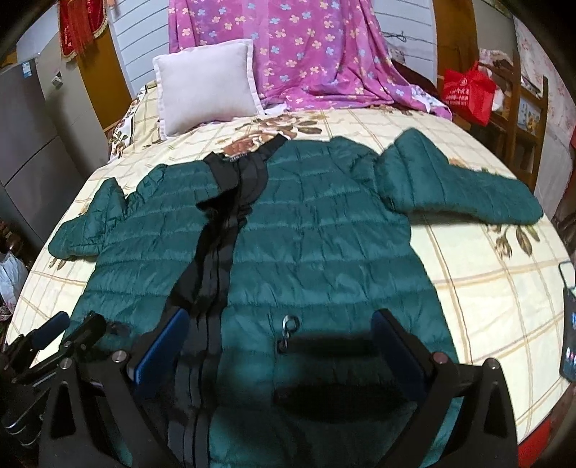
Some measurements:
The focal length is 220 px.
Query: What's the range from the camera to point (266,194)? (Unit: m)
Result: 0.298 meters
Query: Next: point (269,94) or point (228,167), which is closer to the camera?
Result: point (228,167)
Query: Tell me how far into the scene point (369,206) sits, measured from the camera. (Unit: m)
Result: 0.241 meters
Query: Compute the norm of the vector from point (269,94) to point (369,206). (Unit: m)
Result: 0.833 meters
Query: Please compute the straight-line distance between point (266,194) and point (389,262). (Unit: m)
Result: 0.183 meters
Query: Tell me the distance from the camera to point (384,383). (Unit: m)
Result: 0.126 meters
Query: what is distance of point (389,262) to the camera
(Unit: m)
Result: 0.193 meters
Query: How much distance lies between point (384,383) and point (247,341), point to point? (Unit: m)
Result: 0.113 meters
